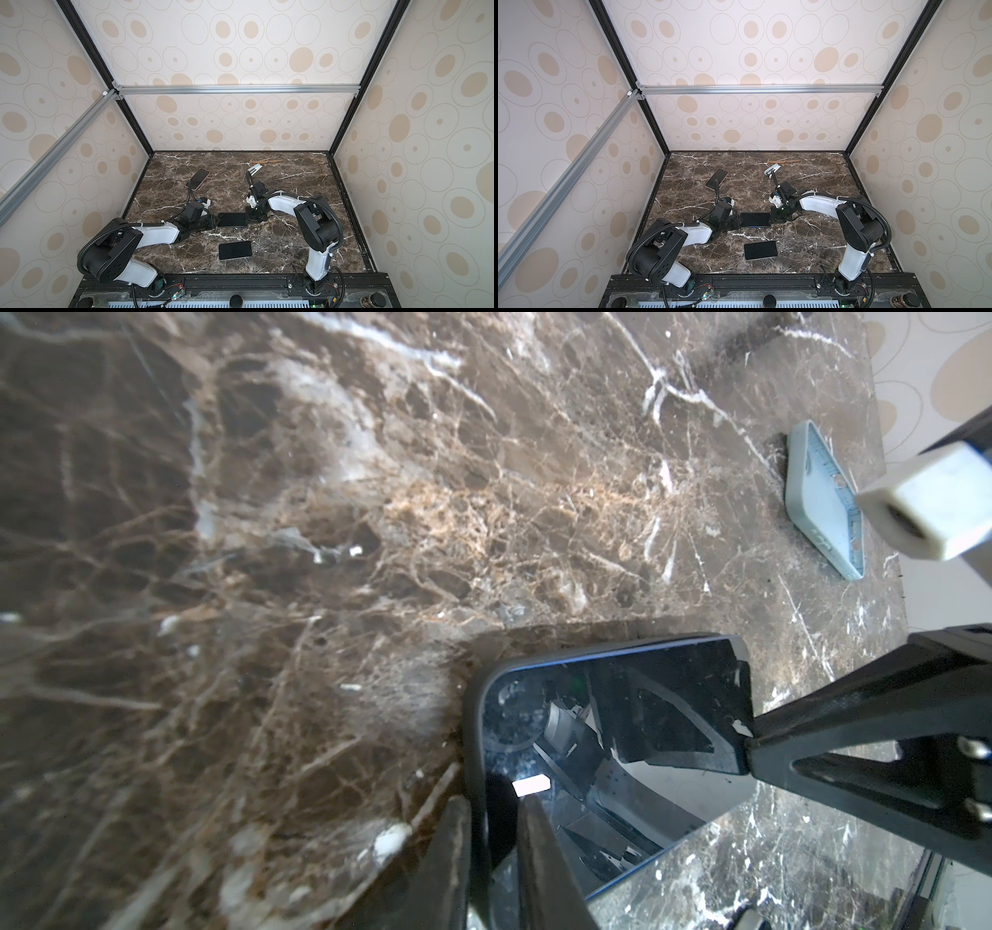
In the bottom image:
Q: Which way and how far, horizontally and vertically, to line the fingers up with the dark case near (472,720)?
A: Move 0.4 cm to the left and 2.2 cm up.
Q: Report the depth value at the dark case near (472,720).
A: 9.6 cm.
